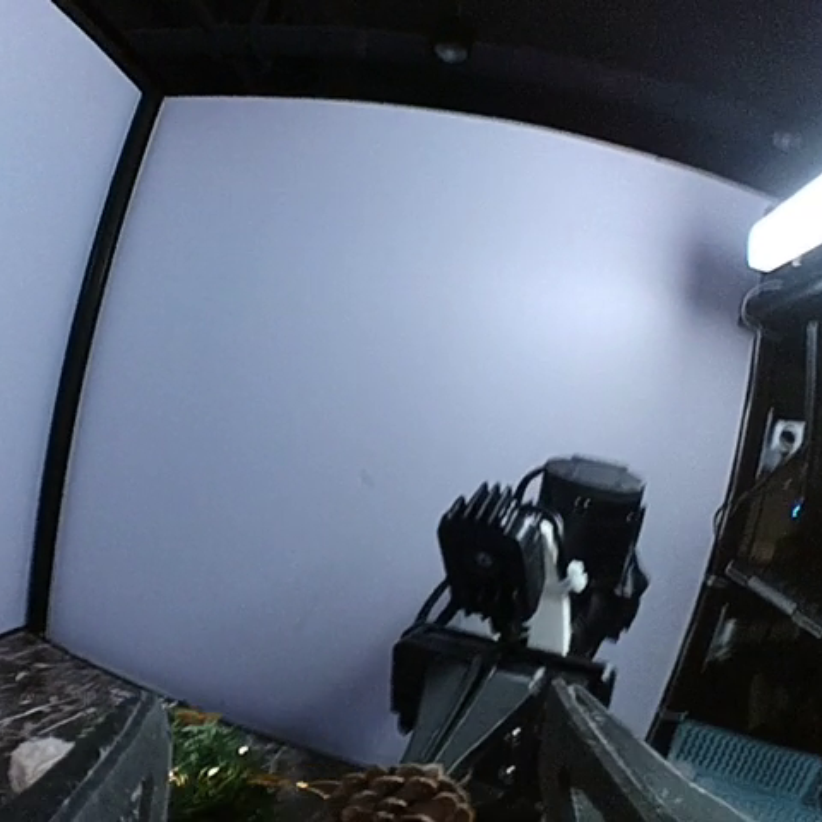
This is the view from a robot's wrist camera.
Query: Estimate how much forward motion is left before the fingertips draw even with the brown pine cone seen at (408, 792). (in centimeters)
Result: 2.6 centimeters.
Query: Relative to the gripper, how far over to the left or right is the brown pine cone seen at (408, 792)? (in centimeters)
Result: 1.7 centimeters right, approximately.
